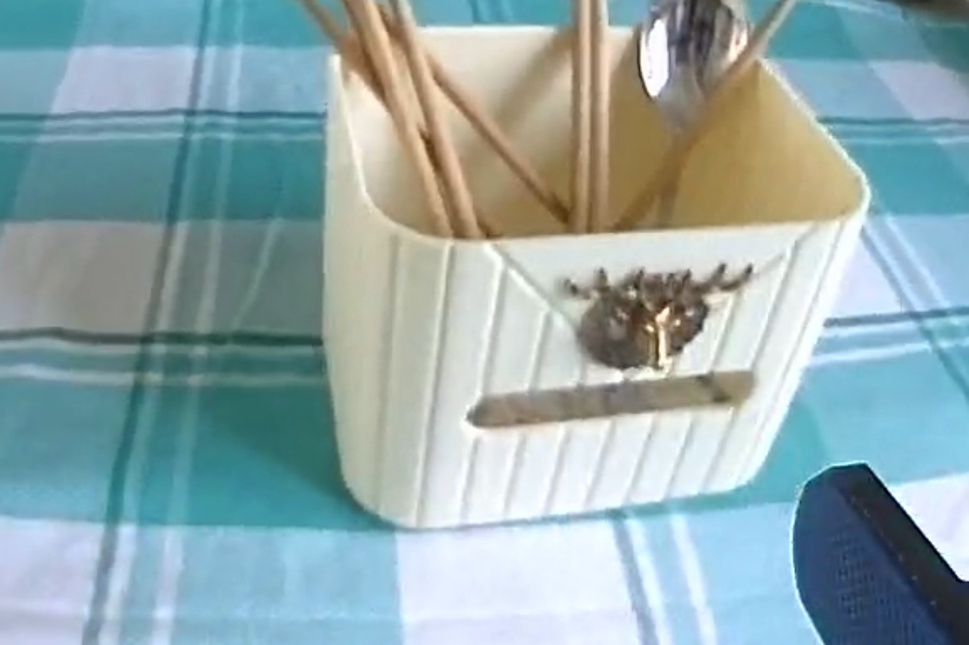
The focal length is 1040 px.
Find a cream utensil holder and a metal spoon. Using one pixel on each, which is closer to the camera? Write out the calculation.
Cream utensil holder: pixel (471, 401), depth ≈ 30.1 cm
Metal spoon: pixel (696, 15), depth ≈ 36.5 cm
Depths: 30.1 < 36.5
Answer: cream utensil holder
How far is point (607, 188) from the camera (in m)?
0.38
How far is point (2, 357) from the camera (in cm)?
39.6
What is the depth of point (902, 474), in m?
0.35
